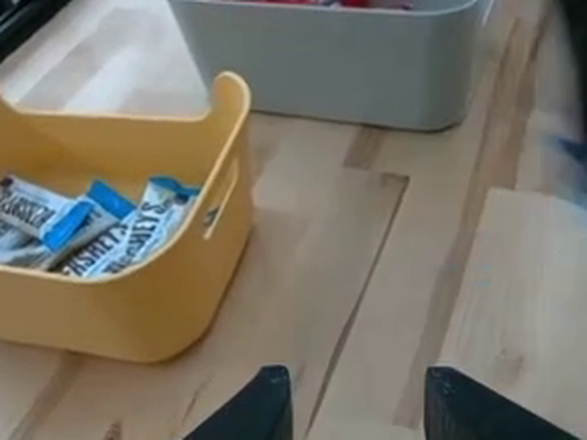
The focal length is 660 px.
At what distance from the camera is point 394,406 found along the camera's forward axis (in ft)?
0.92

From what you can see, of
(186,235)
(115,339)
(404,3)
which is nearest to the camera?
(186,235)

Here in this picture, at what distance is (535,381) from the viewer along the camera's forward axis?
0.28 meters

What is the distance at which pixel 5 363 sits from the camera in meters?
0.33

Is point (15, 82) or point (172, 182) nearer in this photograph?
point (172, 182)

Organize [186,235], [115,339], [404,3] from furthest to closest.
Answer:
[404,3]
[115,339]
[186,235]

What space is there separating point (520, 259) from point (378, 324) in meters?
0.08

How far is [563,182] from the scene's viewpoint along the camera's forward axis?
0.36 metres

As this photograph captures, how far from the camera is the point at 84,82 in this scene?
20.12 inches

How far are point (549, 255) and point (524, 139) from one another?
93 mm

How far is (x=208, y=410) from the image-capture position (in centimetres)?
29.0

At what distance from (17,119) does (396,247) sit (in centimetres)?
23.4

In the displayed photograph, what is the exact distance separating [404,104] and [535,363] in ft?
0.58

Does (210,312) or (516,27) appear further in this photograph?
(516,27)

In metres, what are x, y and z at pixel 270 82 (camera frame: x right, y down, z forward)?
(-0.015, -0.085, 0.424)

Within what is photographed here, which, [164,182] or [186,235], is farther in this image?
[164,182]

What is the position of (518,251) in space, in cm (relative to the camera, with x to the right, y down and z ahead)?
(11.4, 1.6, 33.1)

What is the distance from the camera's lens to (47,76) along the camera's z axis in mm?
524

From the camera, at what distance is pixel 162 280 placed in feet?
0.87

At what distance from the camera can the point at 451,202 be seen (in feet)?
1.19

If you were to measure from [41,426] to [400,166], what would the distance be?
0.24m

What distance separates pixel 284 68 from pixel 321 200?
0.09 meters

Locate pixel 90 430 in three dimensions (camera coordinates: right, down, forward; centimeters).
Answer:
(-9.2, 9.5, 29.1)
